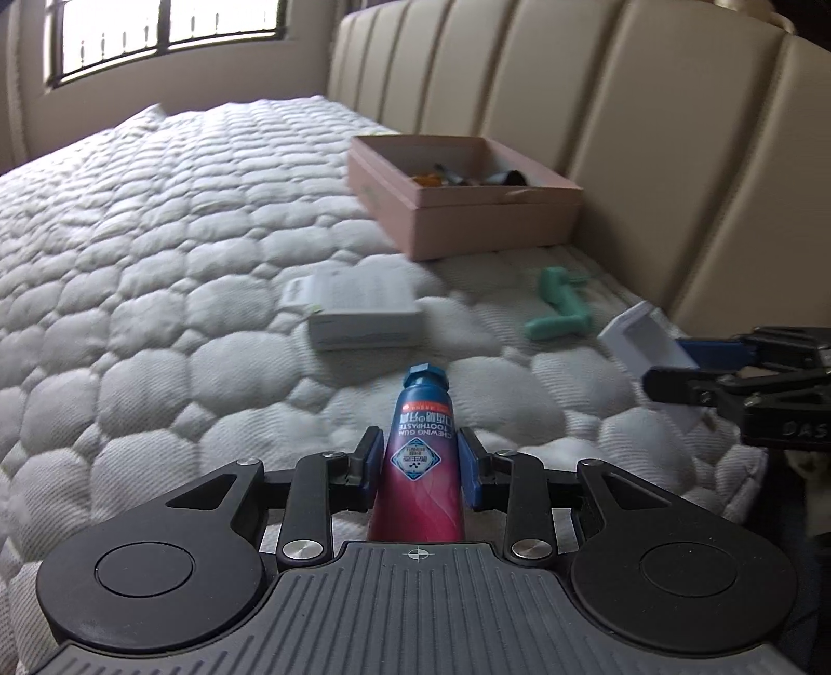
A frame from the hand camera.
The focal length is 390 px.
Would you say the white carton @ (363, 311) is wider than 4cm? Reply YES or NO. YES
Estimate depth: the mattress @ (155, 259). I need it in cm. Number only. 29.1
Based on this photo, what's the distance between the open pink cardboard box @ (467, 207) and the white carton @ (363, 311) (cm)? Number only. 15.3
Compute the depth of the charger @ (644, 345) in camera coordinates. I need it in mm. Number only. 185
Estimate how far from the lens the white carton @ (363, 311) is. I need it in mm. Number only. 221
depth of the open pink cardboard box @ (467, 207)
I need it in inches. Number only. 12.4
